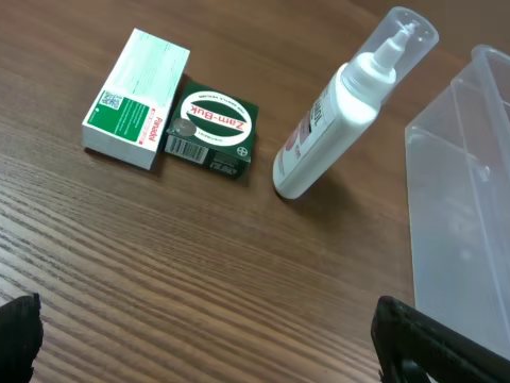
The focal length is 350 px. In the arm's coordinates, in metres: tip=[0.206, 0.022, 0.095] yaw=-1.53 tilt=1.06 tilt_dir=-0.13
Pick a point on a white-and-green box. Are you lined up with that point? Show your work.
White-and-green box: at (126, 117)
Where the gripper would land if lowered straight down: (144, 363)
Error right in the image ≈ -0.033 m
Error up in the image ≈ 0.147 m
Image right, in the arm's axes = (cos(yaw), sin(yaw)) = (cos(-1.53), sin(-1.53)) = (0.041, -0.999)
Image up, in the arm's axes = (-sin(yaw), cos(yaw)) = (0.999, 0.041)
Move = error right × image right + error up × image up = -0.033 × (0.041, -0.999) + 0.147 × (0.999, 0.041) = (0.145, 0.039) m
New position = tip + move = (0.206, 0.022) + (0.145, 0.039) = (0.351, 0.061) m
Distance to move = √(0.145² + 0.039²) = 0.150 m
Lined up (within 0.02 m)? 0.150 ≥ 0.02, so no
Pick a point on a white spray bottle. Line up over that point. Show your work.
White spray bottle: at (346, 107)
Where the gripper would land if lowered straight down: (144, 363)
Error right in the image ≈ 0.088 m
Error up in the image ≈ 0.128 m
Image right, in the arm's axes = (cos(yaw), sin(yaw)) = (cos(-1.53), sin(-1.53)) = (0.041, -0.999)
Image up, in the arm's axes = (-sin(yaw), cos(yaw)) = (0.999, 0.041)
Move = error right × image right + error up × image up = 0.088 × (0.041, -0.999) + 0.128 × (0.999, 0.041) = (0.131, -0.083) m
New position = tip + move = (0.206, 0.022) + (0.131, -0.083) = (0.337, -0.061) m
Distance to move = √(0.131² + (-0.083)²) = 0.155 m
Lined up to begin with (within 0.02 m)? 0.155 ≥ 0.02, so no
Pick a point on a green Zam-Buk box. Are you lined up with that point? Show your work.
Green Zam-Buk box: at (211, 128)
Where the gripper would land if lowered straight down: (144, 363)
Error right in the image ≈ 0.028 m
Error up in the image ≈ 0.156 m
Image right, in the arm's axes = (cos(yaw), sin(yaw)) = (cos(-1.53), sin(-1.53)) = (0.041, -0.999)
Image up, in the arm's axes = (-sin(yaw), cos(yaw)) = (0.999, 0.041)
Move = error right × image right + error up × image up = 0.028 × (0.041, -0.999) + 0.156 × (0.999, 0.041) = (0.157, -0.022) m
New position = tip + move = (0.206, 0.022) + (0.157, -0.022) = (0.363, 0.000) m
Distance to move = √(0.157² + (-0.022)²) = 0.159 m
Lined up (within 0.02 m)? 0.159 ≥ 0.02, so no
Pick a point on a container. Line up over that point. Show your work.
Container: at (478, 132)
Where the gripper would land if lowered straight down: (144, 363)
Error right in the image ≈ 0.222 m
Error up in the image ≈ 0.158 m
Image right, in the arm's axes = (cos(yaw), sin(yaw)) = (cos(-1.53), sin(-1.53)) = (0.041, -0.999)
Image up, in the arm's axes = (-sin(yaw), cos(yaw)) = (0.999, 0.041)
Move = error right × image right + error up × image up = 0.222 × (0.041, -0.999) + 0.158 × (0.999, 0.041) = (0.167, -0.215) m
New position = tip + move = (0.206, 0.022) + (0.167, -0.215) = (0.373, -0.193) m
Distance to move = √(0.167² + (-0.215)²) = 0.272 m
Lined up to begin with (within 0.02 m)? 0.272 ≥ 0.02, so no
